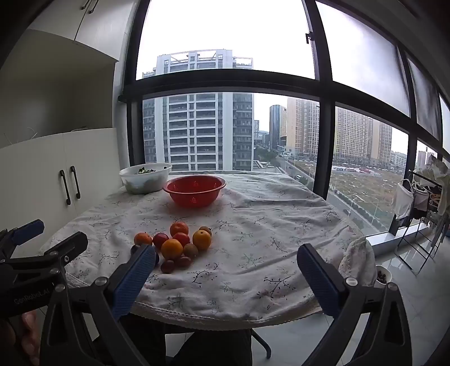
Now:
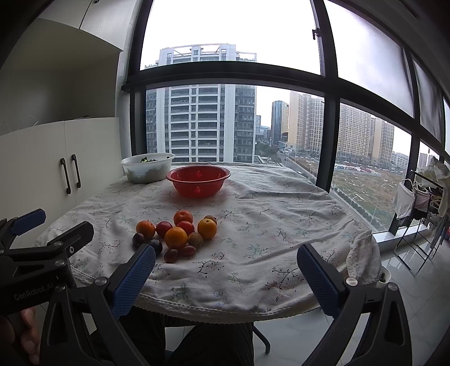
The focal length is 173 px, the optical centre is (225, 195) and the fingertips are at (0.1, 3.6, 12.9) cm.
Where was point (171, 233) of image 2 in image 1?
[167, 245]
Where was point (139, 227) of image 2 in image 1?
[137, 239]
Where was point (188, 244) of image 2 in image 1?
[183, 255]
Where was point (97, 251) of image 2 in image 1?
[97, 262]
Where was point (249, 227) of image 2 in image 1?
[244, 237]
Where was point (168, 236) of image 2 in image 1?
[165, 247]
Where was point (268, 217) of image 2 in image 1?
[262, 226]
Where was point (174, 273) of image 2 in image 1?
[170, 283]
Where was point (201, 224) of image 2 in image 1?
[196, 236]
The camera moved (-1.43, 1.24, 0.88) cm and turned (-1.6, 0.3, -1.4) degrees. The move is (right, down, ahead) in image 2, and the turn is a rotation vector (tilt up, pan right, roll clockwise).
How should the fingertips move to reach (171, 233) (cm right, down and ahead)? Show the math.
In image 1: (167, 245)
Lens distortion: small
With the camera's turn undone = (167, 245) rotated by (1.6, -0.3, 1.4) degrees = (165, 238)
Disparity in x = 165 - 171 = -6 px, too small to triangulate
Depth by eye ≈ 26.7 cm
Right of the camera ≈ -8.8 cm
Down from the camera ≈ 6.2 cm
Offset = (right, down, depth) - fingertips = (-8.8, 6.2, 26.7) - (0.1, 3.6, 12.9) = (-8.9, 2.6, 13.8) cm
Is that point where the fingertips would close? no
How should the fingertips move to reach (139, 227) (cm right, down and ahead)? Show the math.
In image 1: (137, 239)
Lens distortion: too large to triangulate
Depth by eye ≈ 28.4 cm
Right of the camera ≈ -15.7 cm
Down from the camera ≈ 5.8 cm
Offset = (right, down, depth) - fingertips = (-15.7, 5.8, 28.4) - (0.1, 3.6, 12.9) = (-15.8, 2.2, 15.5) cm
Is that point where the fingertips would close? no
